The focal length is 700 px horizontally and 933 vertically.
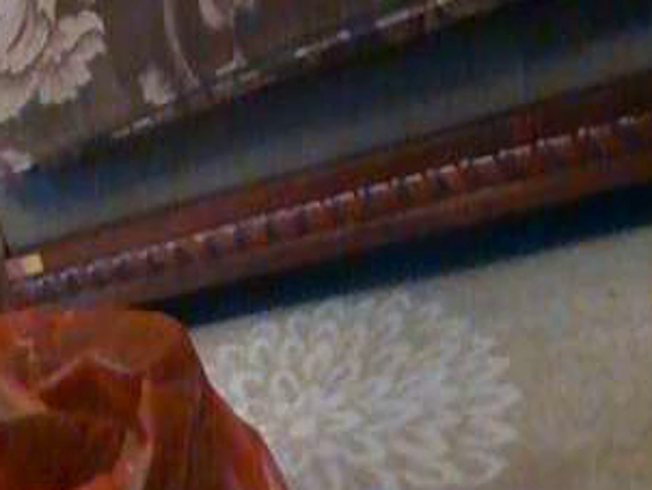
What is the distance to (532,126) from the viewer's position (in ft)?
2.590

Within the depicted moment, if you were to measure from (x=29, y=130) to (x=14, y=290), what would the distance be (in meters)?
0.230

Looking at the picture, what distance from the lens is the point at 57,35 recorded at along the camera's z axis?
29.18 inches

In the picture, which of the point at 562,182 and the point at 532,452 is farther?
the point at 562,182

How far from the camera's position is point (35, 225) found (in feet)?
2.987

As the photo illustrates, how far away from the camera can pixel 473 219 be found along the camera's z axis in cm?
82.3

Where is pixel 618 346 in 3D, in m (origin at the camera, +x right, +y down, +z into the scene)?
(0.291, 0.078, 0.719)

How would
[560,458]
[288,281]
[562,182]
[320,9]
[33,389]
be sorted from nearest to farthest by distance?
[33,389] < [560,458] < [320,9] < [562,182] < [288,281]

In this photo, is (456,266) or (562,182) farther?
(456,266)

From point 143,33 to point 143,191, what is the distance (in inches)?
7.44

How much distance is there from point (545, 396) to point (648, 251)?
23.6cm

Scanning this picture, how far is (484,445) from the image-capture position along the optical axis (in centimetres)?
66.1

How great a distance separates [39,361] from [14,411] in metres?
0.031

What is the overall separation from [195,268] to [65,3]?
27.9cm

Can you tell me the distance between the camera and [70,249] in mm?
907

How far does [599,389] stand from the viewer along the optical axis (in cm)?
67.8

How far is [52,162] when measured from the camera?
0.798 m

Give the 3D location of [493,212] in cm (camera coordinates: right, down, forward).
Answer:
(18.7, -2.5, 81.6)

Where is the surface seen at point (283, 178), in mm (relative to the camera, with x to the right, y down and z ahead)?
(-52, -58, 848)

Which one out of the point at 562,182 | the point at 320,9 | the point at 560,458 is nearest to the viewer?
the point at 560,458

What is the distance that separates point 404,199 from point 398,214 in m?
0.015

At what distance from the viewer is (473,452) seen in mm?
658

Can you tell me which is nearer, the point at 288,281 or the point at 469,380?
the point at 469,380
